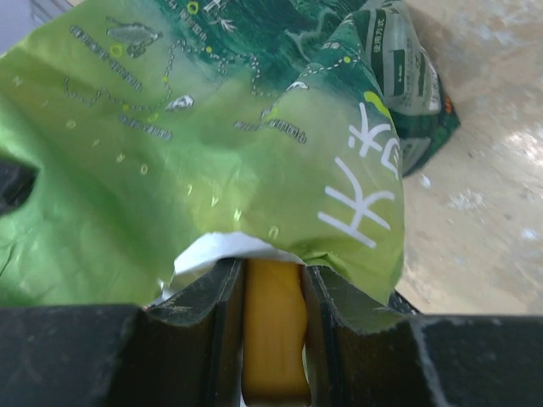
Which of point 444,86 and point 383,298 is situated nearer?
point 383,298

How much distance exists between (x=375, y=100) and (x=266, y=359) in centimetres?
11.4

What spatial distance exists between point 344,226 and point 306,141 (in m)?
0.036

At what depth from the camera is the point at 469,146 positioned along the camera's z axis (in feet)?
0.740

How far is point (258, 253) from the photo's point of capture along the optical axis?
11.5 cm

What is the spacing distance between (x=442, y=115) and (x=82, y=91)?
0.661ft

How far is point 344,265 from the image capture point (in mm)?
122

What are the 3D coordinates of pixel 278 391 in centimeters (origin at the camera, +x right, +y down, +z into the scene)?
(0.0, 5.0, 9.2)

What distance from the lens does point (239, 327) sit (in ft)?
0.334

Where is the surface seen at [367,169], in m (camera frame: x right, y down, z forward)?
(0.036, -0.016, 0.133)

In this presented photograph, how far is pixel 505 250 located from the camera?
24.0 cm

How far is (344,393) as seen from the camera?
0.209ft

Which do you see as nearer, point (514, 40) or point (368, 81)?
point (368, 81)

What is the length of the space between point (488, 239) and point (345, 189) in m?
0.178

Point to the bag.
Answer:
(212,153)

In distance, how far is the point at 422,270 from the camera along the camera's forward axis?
0.291 metres

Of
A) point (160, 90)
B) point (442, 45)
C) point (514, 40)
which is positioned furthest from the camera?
point (442, 45)

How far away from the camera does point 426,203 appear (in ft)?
0.863
